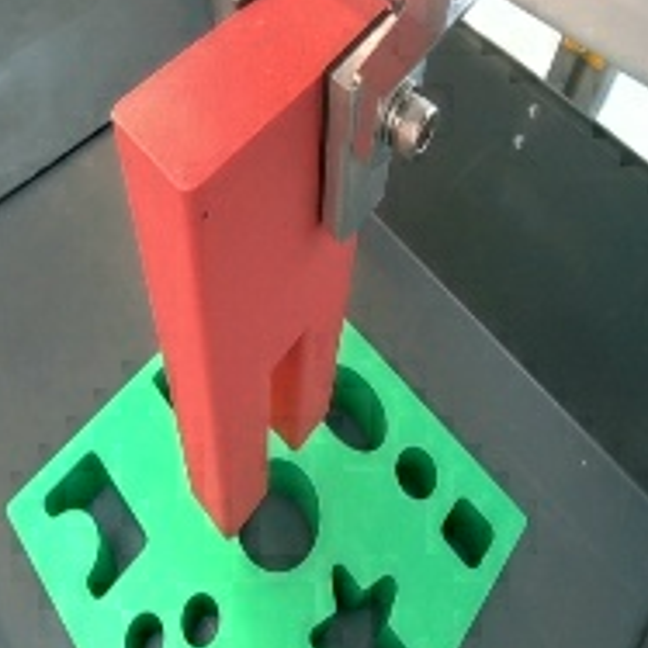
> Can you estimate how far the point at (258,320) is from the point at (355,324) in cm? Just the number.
31.7
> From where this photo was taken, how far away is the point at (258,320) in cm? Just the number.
14.5
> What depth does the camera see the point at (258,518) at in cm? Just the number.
38.1
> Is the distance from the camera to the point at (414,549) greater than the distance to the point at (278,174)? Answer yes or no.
Yes
